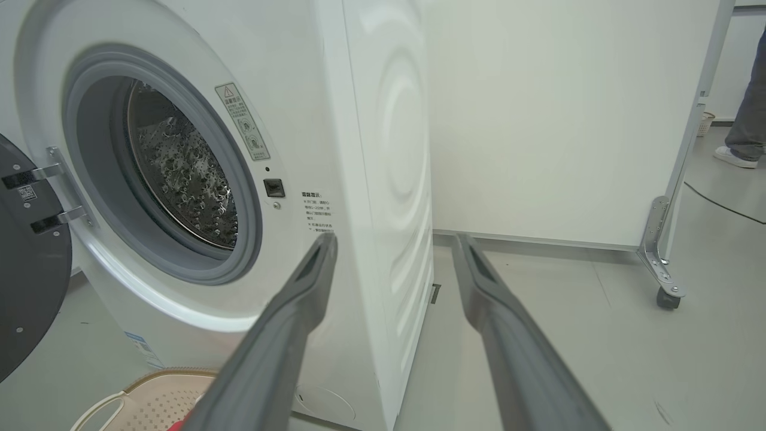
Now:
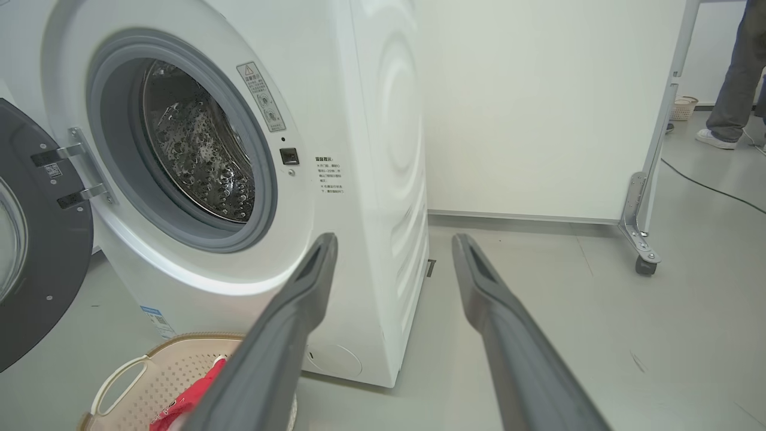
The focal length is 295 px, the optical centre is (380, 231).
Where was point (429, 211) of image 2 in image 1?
[435, 231]
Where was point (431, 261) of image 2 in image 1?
[435, 286]
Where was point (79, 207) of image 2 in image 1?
[55, 231]
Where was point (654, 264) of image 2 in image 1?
[678, 298]
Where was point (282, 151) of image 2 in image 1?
[266, 181]
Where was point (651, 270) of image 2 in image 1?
[675, 304]
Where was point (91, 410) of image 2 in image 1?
out of view
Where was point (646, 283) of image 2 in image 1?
[669, 318]
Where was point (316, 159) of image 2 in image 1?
[302, 194]
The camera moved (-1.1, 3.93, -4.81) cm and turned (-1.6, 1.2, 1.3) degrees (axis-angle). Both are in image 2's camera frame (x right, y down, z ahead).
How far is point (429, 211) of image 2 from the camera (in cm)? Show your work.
Match in image 1: (435, 231)
Lens distortion: small
Corrected for the turn = (435, 231) rotated by (1.6, -1.2, -1.3) degrees = (429, 222)
Disparity in y = 222 − 211 = 11 px
Pixels from centre = 222 − 231 = -9 px
Depth = (focal length × move down − pixels from centre × move ahead) / disparity = (295 × 3.93 − (-9) × (-4.81)) / 11 = (1159.35 − 43.29) / 11 = 1116.06 / 11 = 101.5 cm
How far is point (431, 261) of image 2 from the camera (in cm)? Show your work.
Match in image 1: (435, 286)
Lens distortion: small
Corrected for the turn = (435, 286) rotated by (1.6, -1.2, -1.3) degrees = (430, 276)
Disparity in y = 276 − 261 = 15 px
Pixels from centre = 276 − 231 = 45 px
Depth = (focal length × move down − pixels from centre × move ahead) / disparity = (295 × 3.93 − 45 × (-4.81)) / 15 = (1159.35 − (-216.45)) / 15 = 1375.8 / 15 = 91.7 cm
